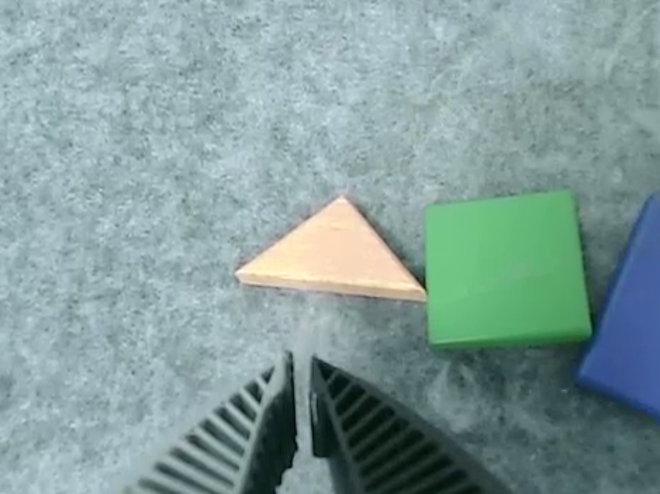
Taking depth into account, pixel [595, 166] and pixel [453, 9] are 6.1 cm apart.
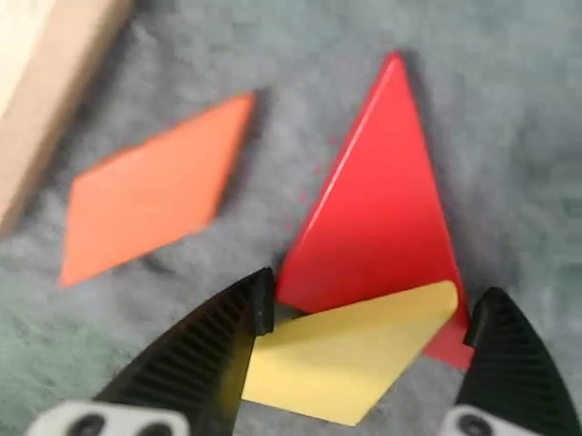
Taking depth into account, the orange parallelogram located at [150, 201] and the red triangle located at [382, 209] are 6.1 cm apart.
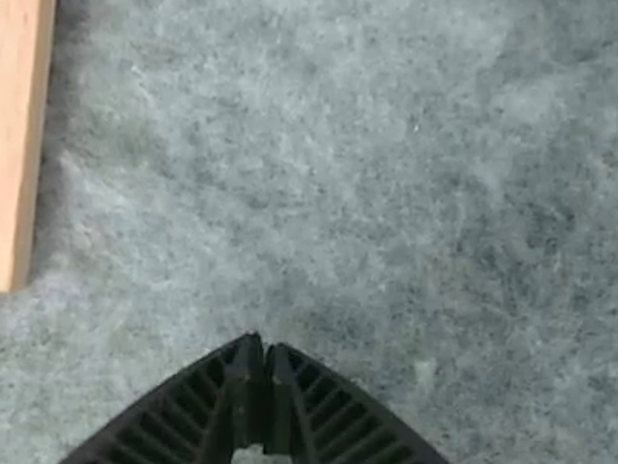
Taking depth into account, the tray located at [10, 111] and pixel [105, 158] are 1.8 cm apart.
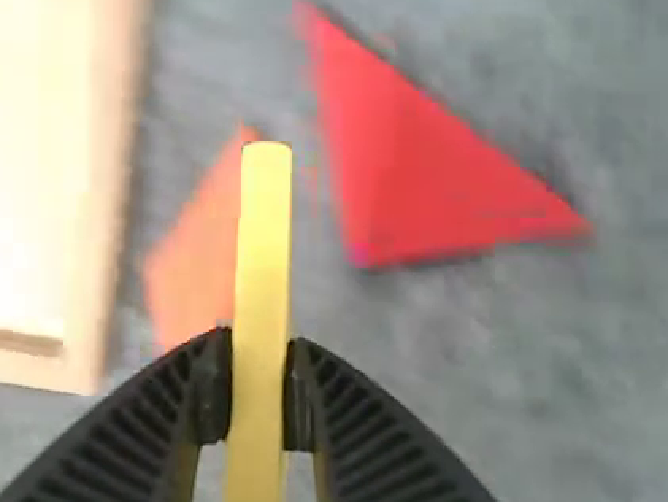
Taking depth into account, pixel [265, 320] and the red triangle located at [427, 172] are 9.4 cm apart.
